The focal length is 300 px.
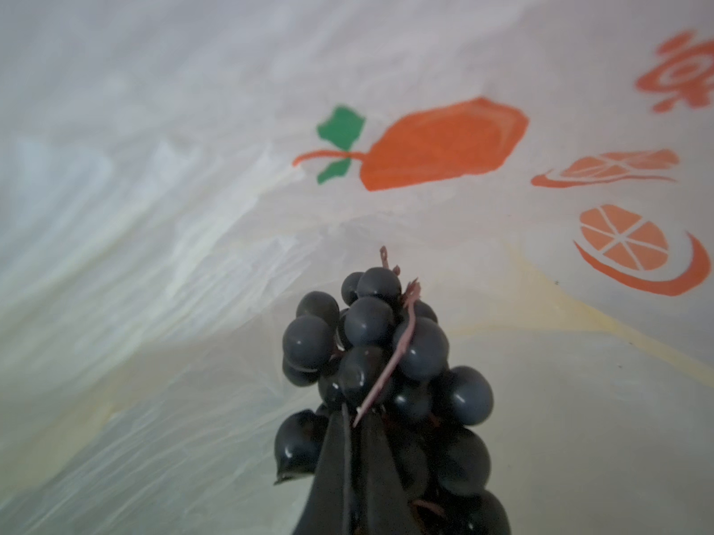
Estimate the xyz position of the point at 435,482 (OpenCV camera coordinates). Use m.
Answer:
(0.024, 0.061, 0.093)

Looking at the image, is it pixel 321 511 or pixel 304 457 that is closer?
pixel 321 511

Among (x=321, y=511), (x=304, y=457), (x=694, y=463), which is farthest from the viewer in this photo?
(x=694, y=463)

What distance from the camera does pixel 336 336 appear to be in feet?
0.36

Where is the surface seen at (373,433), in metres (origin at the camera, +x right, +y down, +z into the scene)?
(0.005, 0.042, 0.082)

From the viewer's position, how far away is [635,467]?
196 millimetres

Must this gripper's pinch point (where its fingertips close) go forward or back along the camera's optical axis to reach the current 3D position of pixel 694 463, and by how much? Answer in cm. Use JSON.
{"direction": "forward", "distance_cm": 8.9}

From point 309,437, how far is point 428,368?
4.2 cm

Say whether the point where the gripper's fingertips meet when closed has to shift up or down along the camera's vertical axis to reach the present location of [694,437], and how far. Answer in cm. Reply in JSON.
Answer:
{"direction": "down", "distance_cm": 5.2}

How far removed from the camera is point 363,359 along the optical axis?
95mm

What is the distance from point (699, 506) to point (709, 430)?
4.5 cm

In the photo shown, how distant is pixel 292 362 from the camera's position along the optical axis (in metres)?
0.10

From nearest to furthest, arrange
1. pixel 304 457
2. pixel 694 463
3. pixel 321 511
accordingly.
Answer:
pixel 321 511
pixel 304 457
pixel 694 463

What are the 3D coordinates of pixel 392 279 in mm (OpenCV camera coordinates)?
(14, 4, 118)

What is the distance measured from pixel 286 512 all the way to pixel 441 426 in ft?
0.68

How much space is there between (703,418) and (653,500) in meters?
0.06

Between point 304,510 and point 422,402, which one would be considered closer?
point 304,510

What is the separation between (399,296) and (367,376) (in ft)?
0.11

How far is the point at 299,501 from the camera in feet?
0.79

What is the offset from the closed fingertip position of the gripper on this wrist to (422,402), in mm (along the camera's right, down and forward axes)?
(20, -9, 1)

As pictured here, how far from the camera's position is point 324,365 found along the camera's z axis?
107 mm

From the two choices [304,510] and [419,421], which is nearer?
[304,510]

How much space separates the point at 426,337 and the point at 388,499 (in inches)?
1.78

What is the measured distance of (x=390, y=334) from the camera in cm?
10.3

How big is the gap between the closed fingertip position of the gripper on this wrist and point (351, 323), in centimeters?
3.2

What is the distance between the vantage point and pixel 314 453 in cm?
9.1

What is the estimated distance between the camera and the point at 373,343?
102 mm
